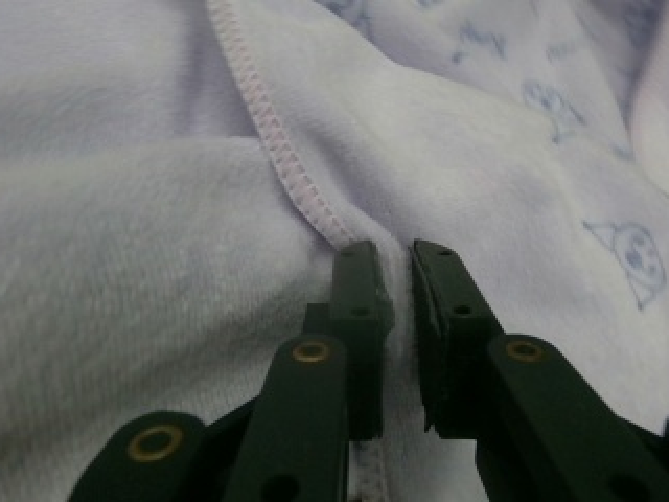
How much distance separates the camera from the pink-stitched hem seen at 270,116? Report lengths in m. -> 0.120 metres
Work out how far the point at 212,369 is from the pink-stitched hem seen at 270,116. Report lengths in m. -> 0.066 metres
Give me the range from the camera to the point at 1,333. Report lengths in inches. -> 3.2 inches
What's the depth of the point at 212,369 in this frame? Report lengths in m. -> 0.093 metres
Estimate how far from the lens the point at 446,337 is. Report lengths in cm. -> 7.7 centimetres
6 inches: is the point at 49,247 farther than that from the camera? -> No
